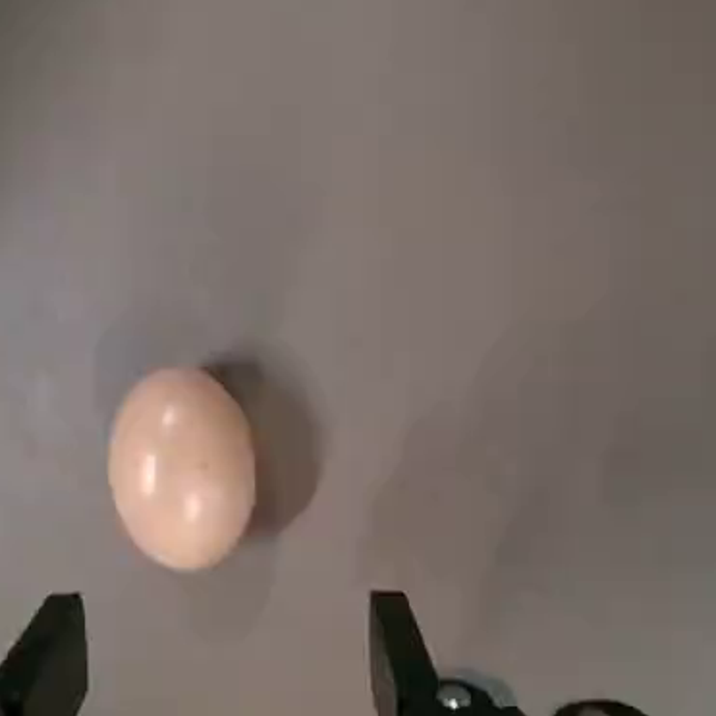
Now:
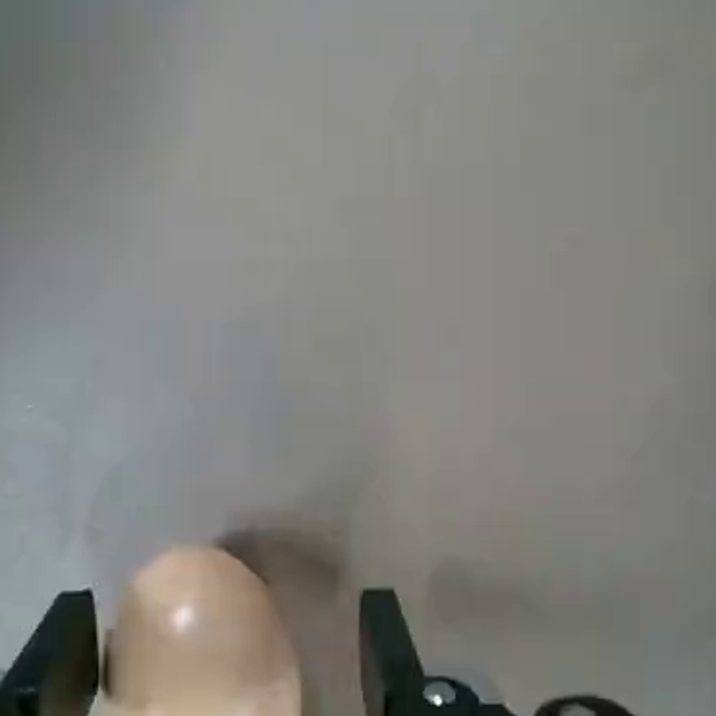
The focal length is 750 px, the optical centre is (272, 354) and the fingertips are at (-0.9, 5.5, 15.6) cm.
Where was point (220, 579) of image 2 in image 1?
[199, 395]
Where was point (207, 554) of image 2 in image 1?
[188, 375]
